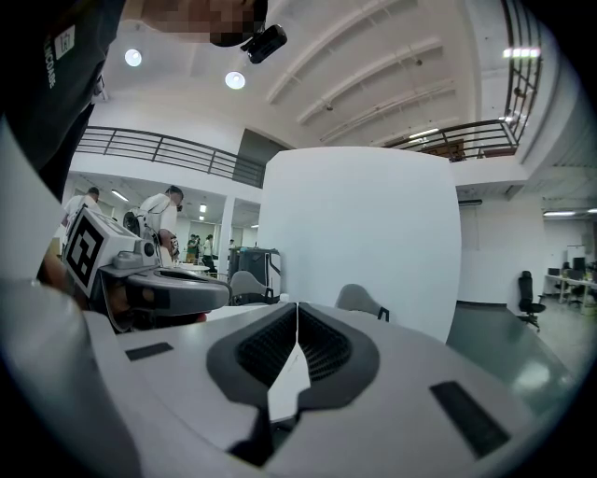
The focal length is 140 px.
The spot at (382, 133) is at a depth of 4.45 m.
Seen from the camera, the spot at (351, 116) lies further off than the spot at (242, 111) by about 0.68 m.
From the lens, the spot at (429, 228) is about 0.98 m away.
